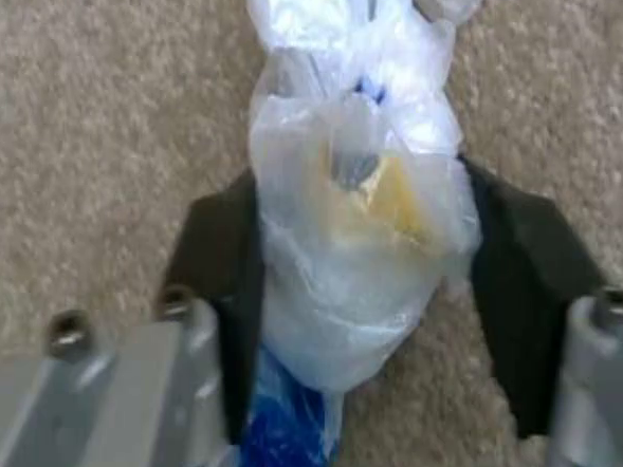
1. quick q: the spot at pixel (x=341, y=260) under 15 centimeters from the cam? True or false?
true
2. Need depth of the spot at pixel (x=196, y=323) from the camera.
8.3 centimeters
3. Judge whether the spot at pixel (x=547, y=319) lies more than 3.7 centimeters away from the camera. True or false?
true
